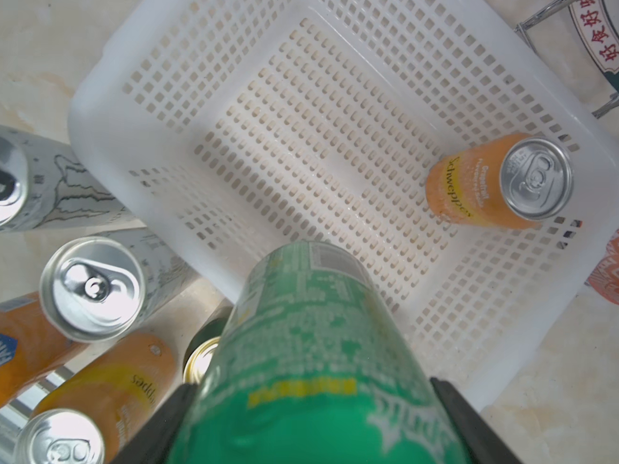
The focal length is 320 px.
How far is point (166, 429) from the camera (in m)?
0.072
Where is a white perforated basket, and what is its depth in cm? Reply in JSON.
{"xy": [310, 61], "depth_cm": 32.0}
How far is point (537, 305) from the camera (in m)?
0.239
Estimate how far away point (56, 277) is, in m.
0.172
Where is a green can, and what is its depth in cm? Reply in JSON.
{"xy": [316, 396], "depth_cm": 5.8}
